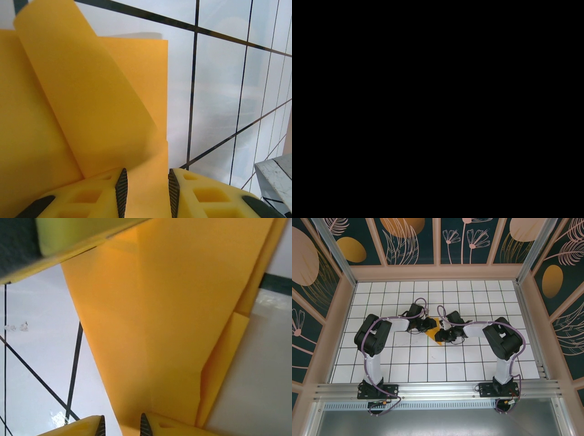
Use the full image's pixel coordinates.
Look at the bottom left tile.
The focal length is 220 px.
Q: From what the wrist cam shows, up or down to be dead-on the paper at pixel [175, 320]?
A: Up
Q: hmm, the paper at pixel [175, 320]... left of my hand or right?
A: Right
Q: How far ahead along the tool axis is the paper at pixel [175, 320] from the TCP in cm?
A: Approx. 0.6cm
